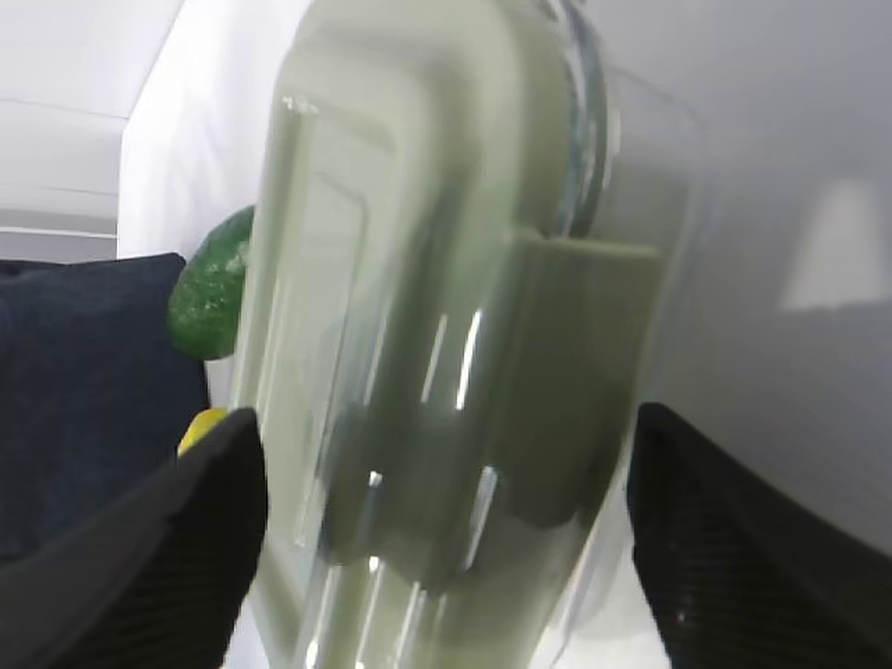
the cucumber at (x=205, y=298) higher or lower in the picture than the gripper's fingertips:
higher
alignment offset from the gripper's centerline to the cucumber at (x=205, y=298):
10.6 cm left, then 5.3 cm down
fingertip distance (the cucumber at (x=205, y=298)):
22.6 cm
